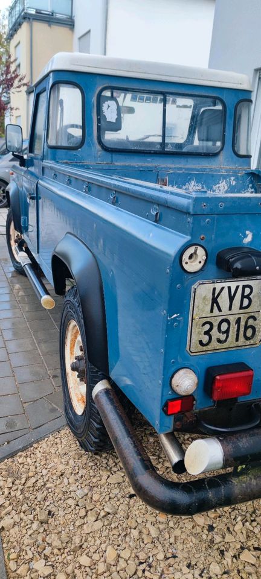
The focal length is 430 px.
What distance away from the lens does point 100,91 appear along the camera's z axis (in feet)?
11.1

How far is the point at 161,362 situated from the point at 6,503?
1.42 meters

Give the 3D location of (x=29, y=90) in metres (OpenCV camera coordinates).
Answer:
(-1.04, -2.05, 4.44)

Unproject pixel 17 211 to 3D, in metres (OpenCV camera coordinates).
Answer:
(-1.30, -0.90, 4.94)

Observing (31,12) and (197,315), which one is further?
(31,12)

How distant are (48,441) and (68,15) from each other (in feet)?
60.9

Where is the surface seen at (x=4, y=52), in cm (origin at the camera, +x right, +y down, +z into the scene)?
(-571, -1076, 1955)

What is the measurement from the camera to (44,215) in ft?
11.8

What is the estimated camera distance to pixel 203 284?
151 centimetres

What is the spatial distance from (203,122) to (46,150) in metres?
1.40

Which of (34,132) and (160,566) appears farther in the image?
(34,132)

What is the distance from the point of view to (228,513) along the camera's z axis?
2.29 m

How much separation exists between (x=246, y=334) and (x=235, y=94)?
2.94m

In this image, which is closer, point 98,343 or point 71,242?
point 98,343

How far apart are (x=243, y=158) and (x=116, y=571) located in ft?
11.3

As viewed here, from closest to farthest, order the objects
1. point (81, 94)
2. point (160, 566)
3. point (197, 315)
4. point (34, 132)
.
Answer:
point (197, 315), point (160, 566), point (81, 94), point (34, 132)

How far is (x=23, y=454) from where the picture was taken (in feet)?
8.75

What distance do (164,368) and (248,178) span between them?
8.54 ft

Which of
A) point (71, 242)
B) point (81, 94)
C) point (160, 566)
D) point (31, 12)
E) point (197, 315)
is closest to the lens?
point (197, 315)

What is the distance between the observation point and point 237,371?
163 cm

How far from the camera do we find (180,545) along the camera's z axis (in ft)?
6.85

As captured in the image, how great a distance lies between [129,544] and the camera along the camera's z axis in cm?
208

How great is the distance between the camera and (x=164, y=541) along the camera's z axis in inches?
83.0
